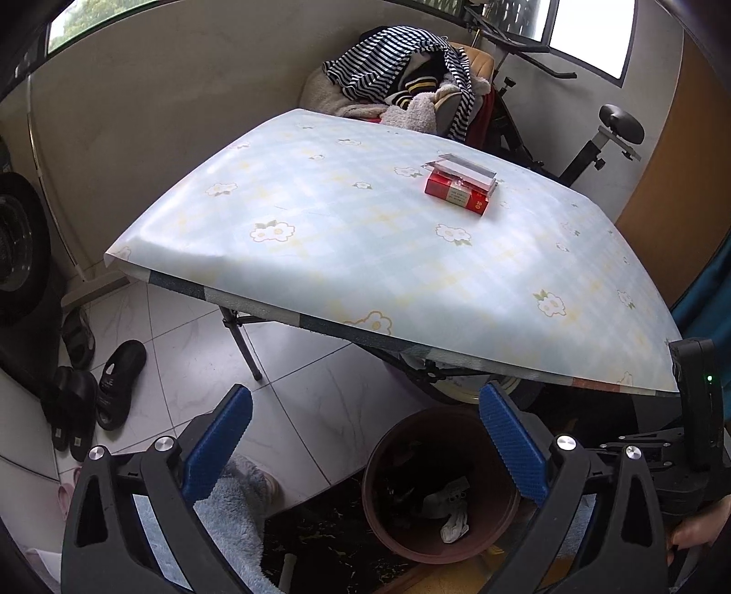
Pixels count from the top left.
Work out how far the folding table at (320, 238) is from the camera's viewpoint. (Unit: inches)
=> 10.7 inches
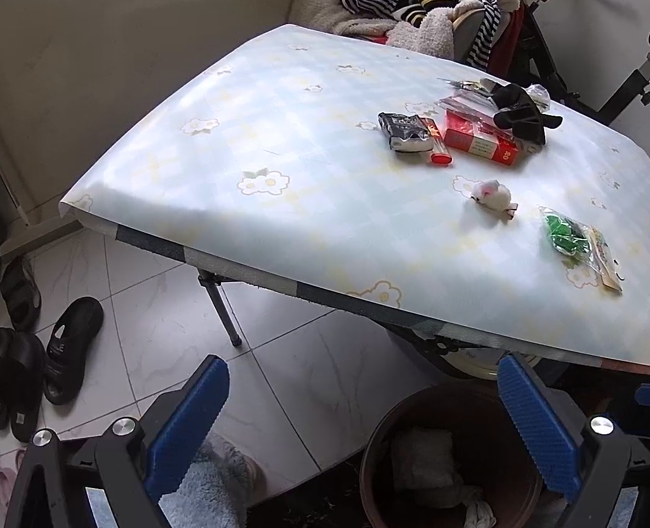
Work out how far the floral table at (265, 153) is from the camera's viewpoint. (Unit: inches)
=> 12.4 inches
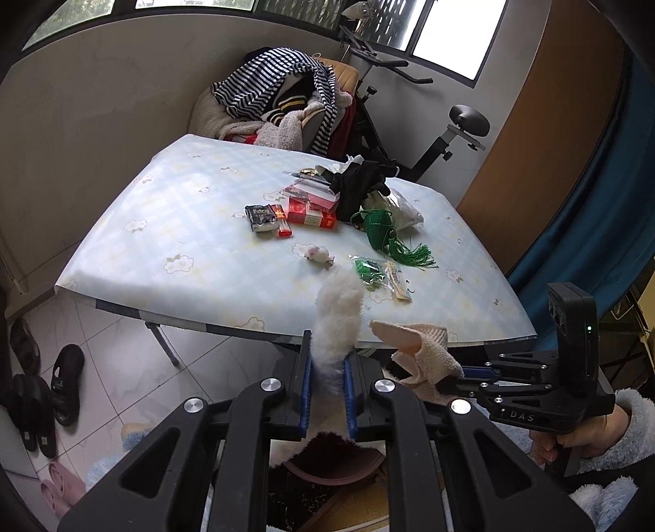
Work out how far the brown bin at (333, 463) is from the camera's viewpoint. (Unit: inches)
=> 18.7 inches
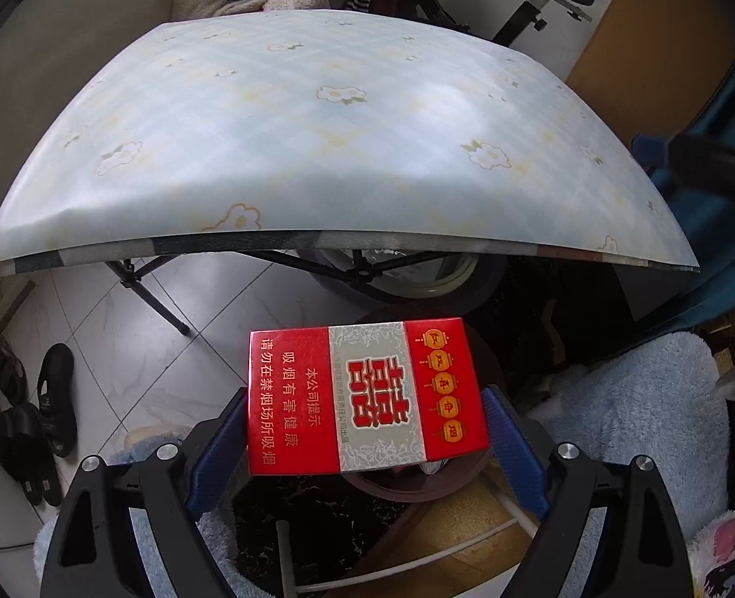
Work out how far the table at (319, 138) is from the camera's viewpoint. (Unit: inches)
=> 7.7 inches
